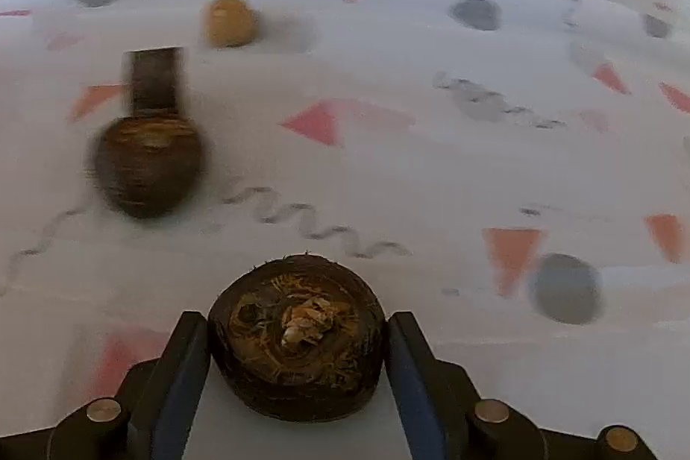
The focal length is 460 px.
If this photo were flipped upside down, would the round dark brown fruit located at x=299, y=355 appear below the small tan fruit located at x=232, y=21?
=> No.
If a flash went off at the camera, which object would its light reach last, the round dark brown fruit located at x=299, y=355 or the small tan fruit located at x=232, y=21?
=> The small tan fruit.
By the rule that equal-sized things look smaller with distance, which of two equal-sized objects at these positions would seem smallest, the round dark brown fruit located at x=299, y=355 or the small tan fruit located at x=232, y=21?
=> The small tan fruit.
